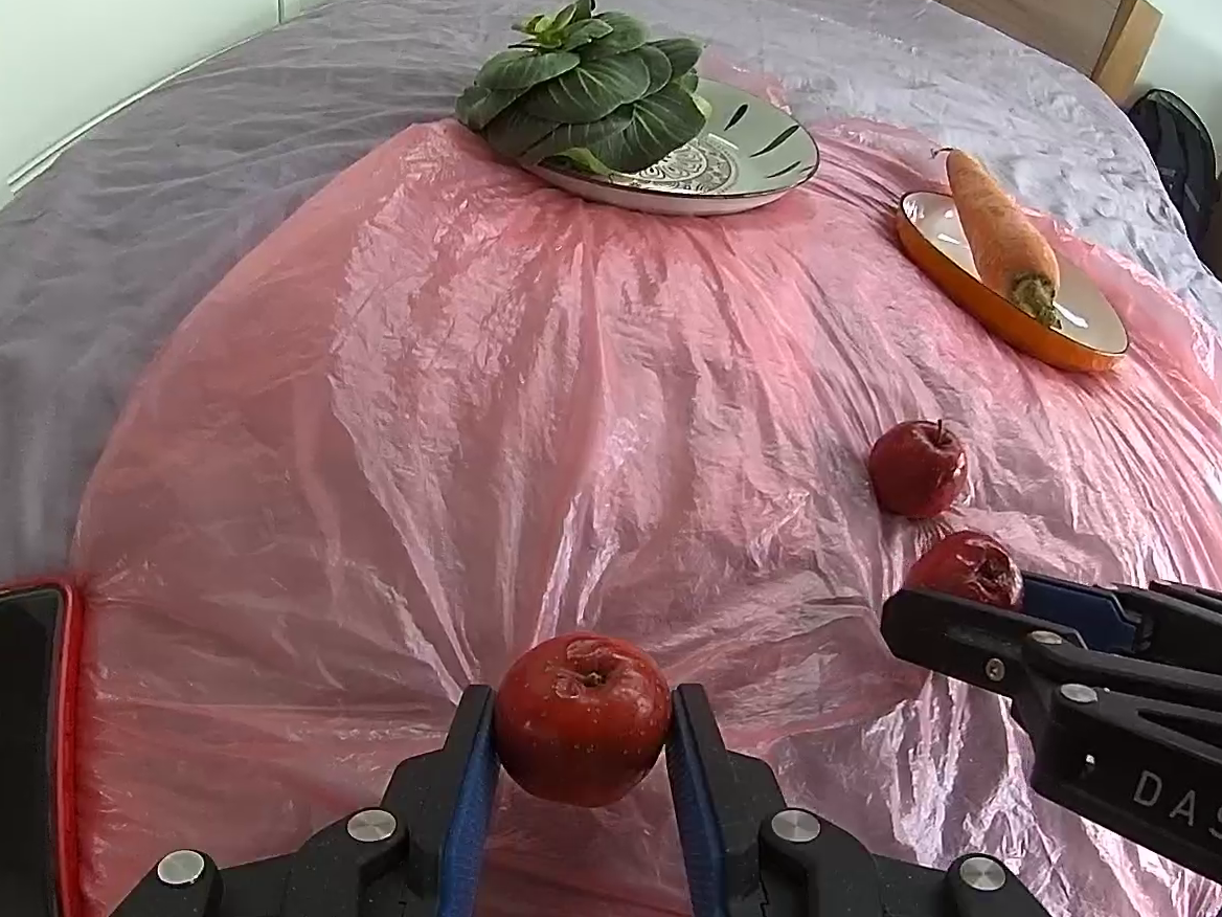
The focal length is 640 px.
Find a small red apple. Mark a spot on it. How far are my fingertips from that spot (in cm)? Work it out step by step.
Where the fingertips would meet: pixel (576, 704), depth ≈ 13.1 cm
Small red apple: pixel (583, 712), depth ≈ 10.0 cm
Ahead = object depth - fingertip depth = 10.0 - 13.1 = -3.1 cm
Right of the fingertips ≈ 0.1 cm
Down from the fingertips ≈ -0.7 cm
Total distance = √(ahead² + right² + down²) = √((-3.1)² + 0.1² + (-0.7)²) = 3.2 cm
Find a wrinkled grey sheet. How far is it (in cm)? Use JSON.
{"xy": [112, 221], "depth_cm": 22.6}
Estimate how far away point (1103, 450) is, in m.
0.222
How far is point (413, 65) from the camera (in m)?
0.344
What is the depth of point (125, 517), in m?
0.149
